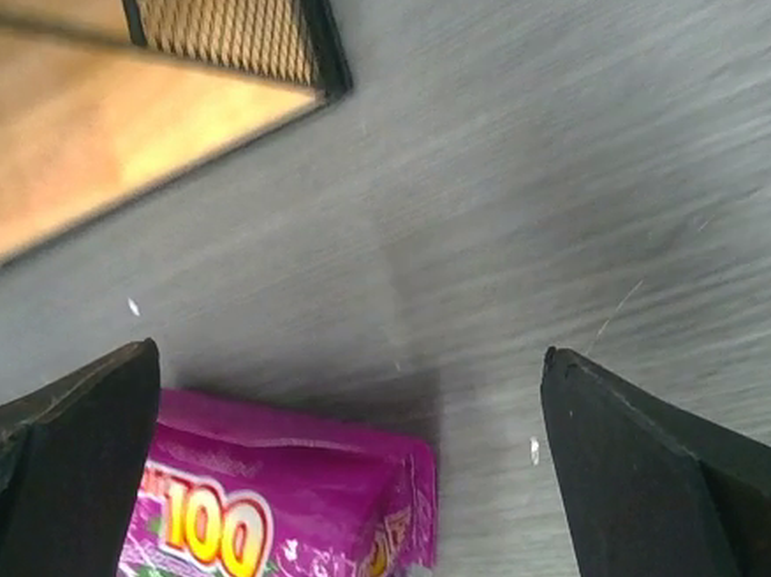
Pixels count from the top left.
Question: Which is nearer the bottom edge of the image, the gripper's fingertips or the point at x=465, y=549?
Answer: the point at x=465, y=549

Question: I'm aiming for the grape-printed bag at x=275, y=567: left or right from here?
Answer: left

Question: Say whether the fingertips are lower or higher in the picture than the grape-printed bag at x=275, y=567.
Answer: higher

